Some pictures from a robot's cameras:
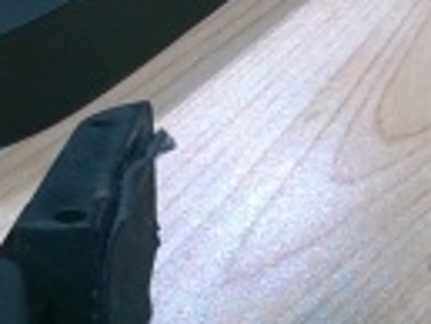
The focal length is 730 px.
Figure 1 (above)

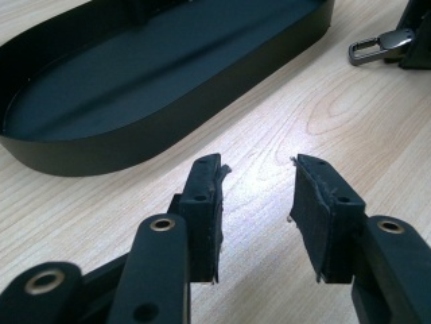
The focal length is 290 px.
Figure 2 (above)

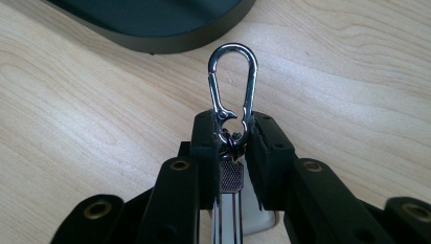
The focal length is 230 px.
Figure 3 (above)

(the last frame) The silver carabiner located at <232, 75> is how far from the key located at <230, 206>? 9.5 cm
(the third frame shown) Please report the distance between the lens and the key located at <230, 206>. 9.3 cm
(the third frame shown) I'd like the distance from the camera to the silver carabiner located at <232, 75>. 16.1 cm
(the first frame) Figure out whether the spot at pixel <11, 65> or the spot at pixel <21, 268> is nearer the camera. the spot at pixel <21, 268>
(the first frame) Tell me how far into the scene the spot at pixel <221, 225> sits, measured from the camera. 14.6 cm
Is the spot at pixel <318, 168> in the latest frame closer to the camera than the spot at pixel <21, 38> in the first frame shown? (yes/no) yes
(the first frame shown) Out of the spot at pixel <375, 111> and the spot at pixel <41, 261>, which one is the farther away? the spot at pixel <375, 111>
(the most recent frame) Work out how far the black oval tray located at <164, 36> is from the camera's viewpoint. 13.2 cm
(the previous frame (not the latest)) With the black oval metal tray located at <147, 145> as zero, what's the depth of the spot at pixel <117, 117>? 3.2 cm
